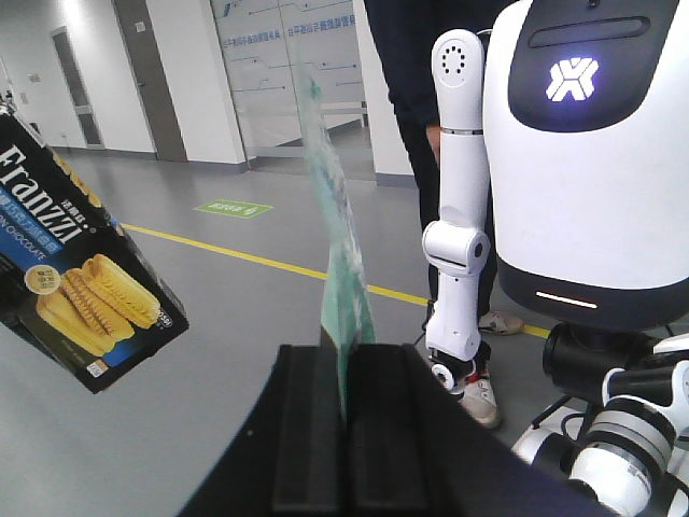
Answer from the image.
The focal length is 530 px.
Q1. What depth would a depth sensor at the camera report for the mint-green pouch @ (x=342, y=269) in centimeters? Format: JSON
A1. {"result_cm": 11.2}

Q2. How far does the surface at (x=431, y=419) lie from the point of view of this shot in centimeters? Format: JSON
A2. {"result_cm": 8.5}

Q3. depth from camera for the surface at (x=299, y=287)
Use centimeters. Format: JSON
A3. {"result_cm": 282.5}

